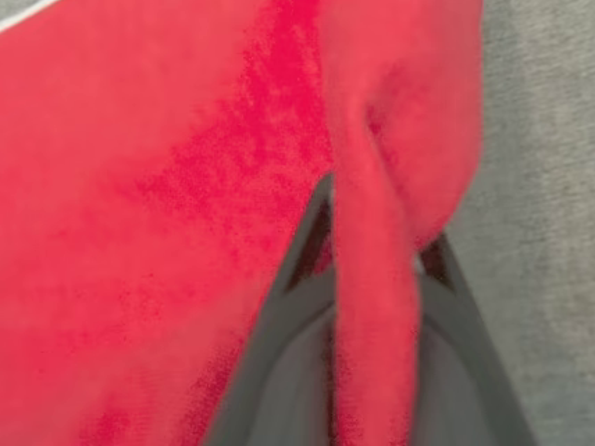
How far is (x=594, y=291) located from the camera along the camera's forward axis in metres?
0.14

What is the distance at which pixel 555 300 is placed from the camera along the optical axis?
146 millimetres

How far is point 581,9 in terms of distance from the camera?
0.16 m

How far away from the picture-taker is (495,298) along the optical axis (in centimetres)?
15.0
